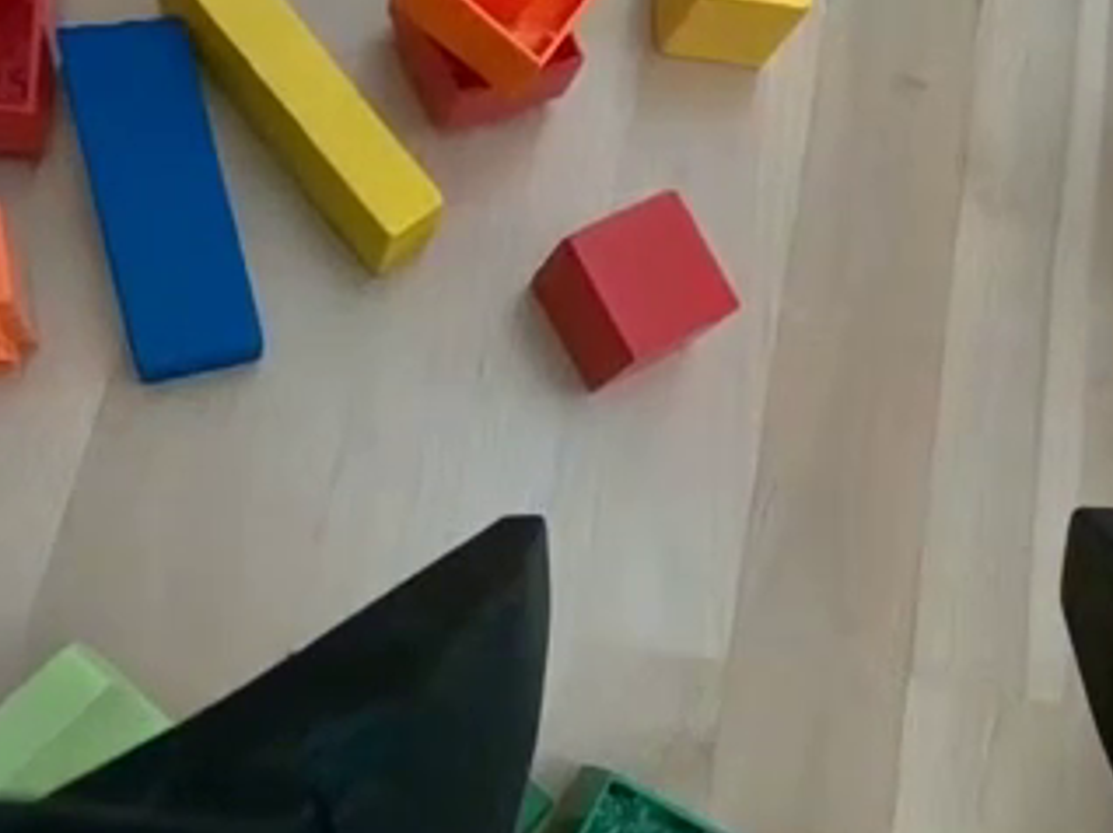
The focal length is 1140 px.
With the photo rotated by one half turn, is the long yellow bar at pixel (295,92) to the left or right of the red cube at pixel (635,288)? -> right
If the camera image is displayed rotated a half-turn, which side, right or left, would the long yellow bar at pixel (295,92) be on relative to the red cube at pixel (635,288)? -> right
